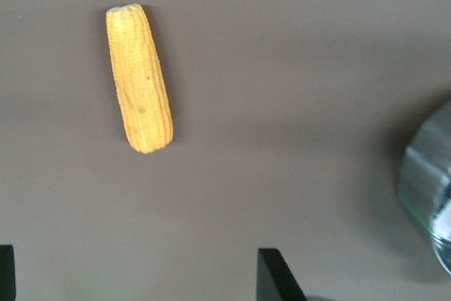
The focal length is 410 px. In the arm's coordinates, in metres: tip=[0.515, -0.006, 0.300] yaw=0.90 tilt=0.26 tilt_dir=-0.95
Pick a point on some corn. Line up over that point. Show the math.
Corn: at (137, 70)
Going straight down, the gripper lands at: (173, 63)
Error right in the picture ~ -0.034 m
Error up in the picture ~ 0.004 m
Picture right, in the arm's axes = (cos(yaw), sin(yaw)) = (cos(0.90), sin(0.90)) = (0.622, 0.783)
Picture up, in the arm's axes = (-sin(yaw), cos(yaw)) = (-0.783, 0.622)
Move = error right * picture right + error up * picture up = -0.034 * (0.622, 0.783) + 0.004 * (-0.783, 0.622) = (-0.024, -0.024) m
Target = tip + move = (0.515, -0.006) + (-0.024, -0.024) = (0.491, -0.030) m
Length of the move = sqrt((-0.024)**2 + (-0.024)**2) = 0.034 m
Already lined up (within 0.02 m)? 0.034 >= 0.02, so no
